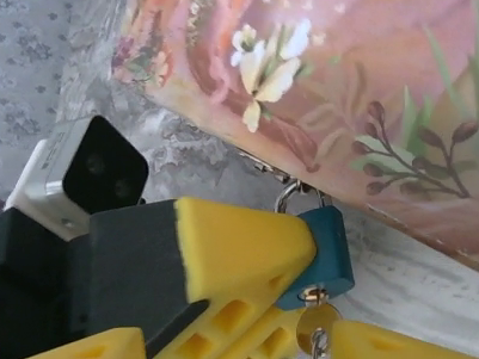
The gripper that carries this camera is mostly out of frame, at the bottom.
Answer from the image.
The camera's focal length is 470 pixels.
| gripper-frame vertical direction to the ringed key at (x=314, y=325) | Down. |
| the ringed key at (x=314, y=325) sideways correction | Right 22 mm. |
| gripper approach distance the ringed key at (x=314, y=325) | 31 mm. |
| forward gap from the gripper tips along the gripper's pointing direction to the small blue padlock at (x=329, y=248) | 36 mm. |
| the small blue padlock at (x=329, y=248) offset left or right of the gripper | Right 25 mm. |
